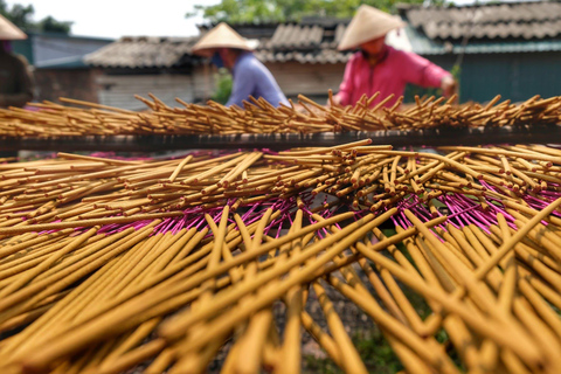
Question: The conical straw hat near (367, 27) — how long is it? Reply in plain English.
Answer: Physically, the conical straw hat near (367, 27) is about 0.43 metres in length.

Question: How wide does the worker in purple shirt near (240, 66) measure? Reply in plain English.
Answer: For the worker in purple shirt near (240, 66), the width is 0.38 metres.

